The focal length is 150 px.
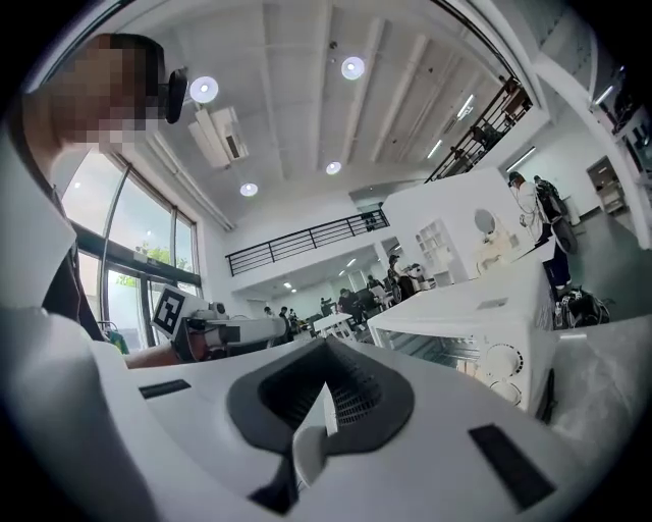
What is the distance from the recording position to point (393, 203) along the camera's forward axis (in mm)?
4988

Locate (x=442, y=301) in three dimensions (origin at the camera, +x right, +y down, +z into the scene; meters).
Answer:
(0.284, 0.097, 0.321)

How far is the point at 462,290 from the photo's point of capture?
318 mm

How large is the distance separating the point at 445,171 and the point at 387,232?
3084 mm

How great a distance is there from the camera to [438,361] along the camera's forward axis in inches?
16.62

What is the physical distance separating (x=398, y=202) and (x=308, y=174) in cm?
371.6

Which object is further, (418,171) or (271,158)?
(418,171)

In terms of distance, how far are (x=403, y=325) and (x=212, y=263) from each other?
16.069 ft

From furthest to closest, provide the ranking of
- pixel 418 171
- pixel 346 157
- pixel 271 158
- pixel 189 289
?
pixel 418 171, pixel 346 157, pixel 271 158, pixel 189 289

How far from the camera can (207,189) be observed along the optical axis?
4.02 meters

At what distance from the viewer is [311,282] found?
615.9cm

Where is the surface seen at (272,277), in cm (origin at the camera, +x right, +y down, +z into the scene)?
(-176.0, 51.5, 474.6)

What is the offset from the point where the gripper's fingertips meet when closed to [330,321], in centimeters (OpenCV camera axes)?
(5.9, 95.7, 238.5)

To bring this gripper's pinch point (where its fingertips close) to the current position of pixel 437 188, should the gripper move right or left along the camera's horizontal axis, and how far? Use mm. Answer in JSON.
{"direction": "right", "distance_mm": 2833}

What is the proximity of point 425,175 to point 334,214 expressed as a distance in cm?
569.1

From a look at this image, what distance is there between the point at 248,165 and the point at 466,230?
6.45 meters

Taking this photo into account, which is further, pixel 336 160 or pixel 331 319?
pixel 336 160

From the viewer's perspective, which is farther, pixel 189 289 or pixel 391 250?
pixel 391 250

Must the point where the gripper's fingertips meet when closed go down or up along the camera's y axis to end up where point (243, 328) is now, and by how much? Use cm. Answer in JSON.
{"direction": "down", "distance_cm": 2.6}

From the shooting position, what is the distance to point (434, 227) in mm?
3702

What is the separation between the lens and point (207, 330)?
154 mm

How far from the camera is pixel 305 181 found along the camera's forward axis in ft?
18.82

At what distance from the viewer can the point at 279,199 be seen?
5450 mm

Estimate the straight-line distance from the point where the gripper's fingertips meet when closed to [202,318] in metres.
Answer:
0.17

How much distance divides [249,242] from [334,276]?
357.3 centimetres

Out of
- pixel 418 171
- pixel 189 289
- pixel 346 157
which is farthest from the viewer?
pixel 418 171

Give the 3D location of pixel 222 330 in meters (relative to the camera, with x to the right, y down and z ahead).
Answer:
(-0.128, 0.084, 0.157)
